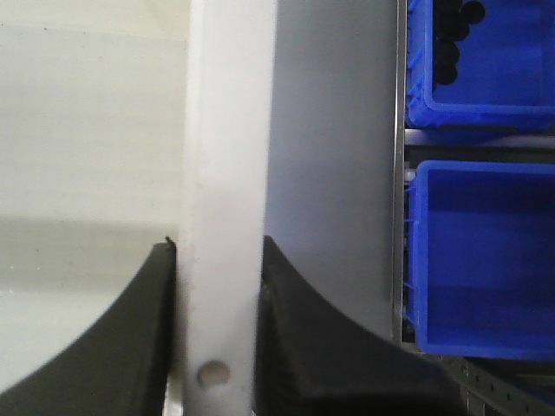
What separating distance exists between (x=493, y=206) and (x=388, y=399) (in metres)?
0.917

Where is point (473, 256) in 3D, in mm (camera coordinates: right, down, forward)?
(398, 127, 871)

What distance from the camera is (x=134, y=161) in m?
0.339

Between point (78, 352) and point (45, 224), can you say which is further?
point (45, 224)

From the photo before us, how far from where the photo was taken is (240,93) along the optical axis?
0.314ft

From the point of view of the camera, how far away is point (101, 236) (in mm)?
321

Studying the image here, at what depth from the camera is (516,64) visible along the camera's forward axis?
0.887m

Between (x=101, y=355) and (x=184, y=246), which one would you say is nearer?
(x=101, y=355)

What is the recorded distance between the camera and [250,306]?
92 mm

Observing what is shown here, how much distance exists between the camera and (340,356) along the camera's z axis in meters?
0.064

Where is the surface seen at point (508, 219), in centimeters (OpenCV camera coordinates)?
(46.7, 5.3, 86.7)

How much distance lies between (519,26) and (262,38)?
3.233 ft

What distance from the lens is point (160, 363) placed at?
76 millimetres

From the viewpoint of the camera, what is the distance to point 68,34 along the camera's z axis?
36.6 centimetres

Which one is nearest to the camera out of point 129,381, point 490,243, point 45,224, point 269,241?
point 129,381

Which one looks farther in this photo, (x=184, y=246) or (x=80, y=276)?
(x=80, y=276)

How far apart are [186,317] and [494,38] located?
3.260 feet

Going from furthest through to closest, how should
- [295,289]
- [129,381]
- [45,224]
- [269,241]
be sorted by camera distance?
1. [45,224]
2. [269,241]
3. [295,289]
4. [129,381]

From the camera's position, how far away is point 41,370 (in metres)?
0.064

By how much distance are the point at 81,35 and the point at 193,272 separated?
0.344 m

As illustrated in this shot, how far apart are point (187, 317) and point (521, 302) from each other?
0.937 meters

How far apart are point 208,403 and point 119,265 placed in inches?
10.35

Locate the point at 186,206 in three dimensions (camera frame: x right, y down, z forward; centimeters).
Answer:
(-2.0, 0.3, 9.5)
